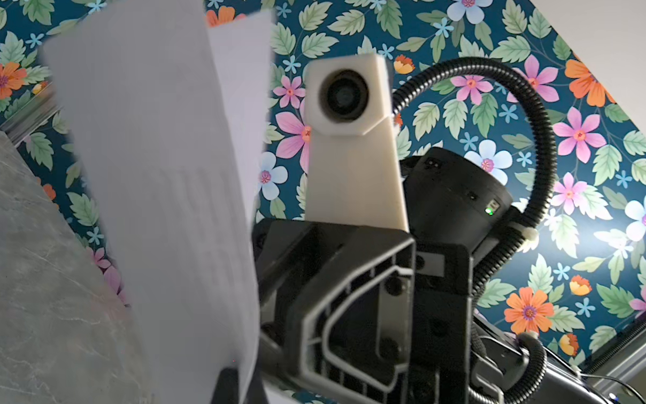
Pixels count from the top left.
- Please report how much more distance separates the camera from point column 413, row 56 than from point column 360, row 300. Use m. No need to be exact. Number only.
= 0.62
- Please report how much more distance separates the camera from point column 550, row 114 than from point column 14, row 51. Use m. No need to be exact. Number only.
= 0.36
- Please report how much more distance separates the camera from point column 5, row 154 than from point column 465, row 299. Use m. No need to be exact. Number only.
= 0.33
- Range to point column 607, row 120? Use m. No need to be exact. Number only.
= 0.84
- If you stretched a string from point column 607, row 120 straight to point column 465, row 299, how long would it be? Use m. No need to be exact. Number only.
= 0.85
- Give an estimate of the distance between point column 413, row 56 and point column 14, row 51. Use m. No need to be exact. Number only.
= 0.72
